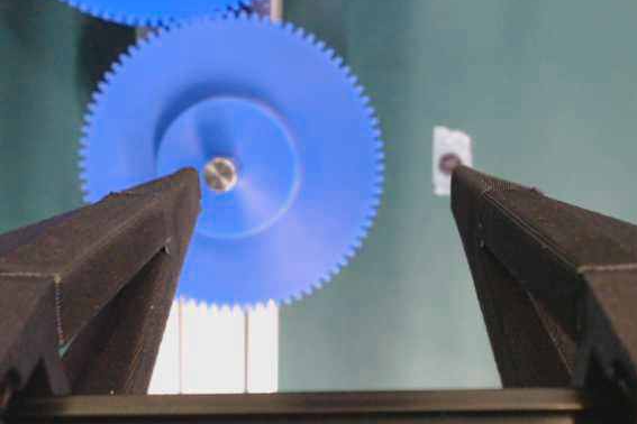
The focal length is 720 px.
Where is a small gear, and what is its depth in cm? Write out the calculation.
Pixel: (231, 160)
Edge pixels: (132, 48), (344, 263)
Apparent span = sqrt((344 - 132)^2 + (263 - 48)^2) = 302 px
Physical span ≈ 11.5 cm
Depth = focal length * physical span / apparent span = 720 * 11.5 / 302 = 27.4 cm
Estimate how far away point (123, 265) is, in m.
0.120
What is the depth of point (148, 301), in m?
0.136
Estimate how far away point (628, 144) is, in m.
0.327
